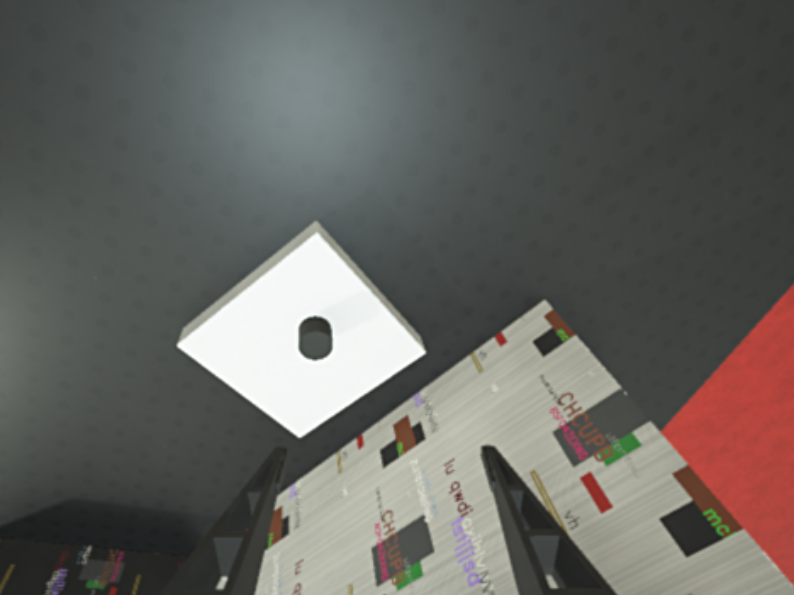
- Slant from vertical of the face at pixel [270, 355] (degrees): 90
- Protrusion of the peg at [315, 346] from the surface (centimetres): 1.1
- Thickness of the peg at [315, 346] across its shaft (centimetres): 1.3
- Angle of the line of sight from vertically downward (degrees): 31
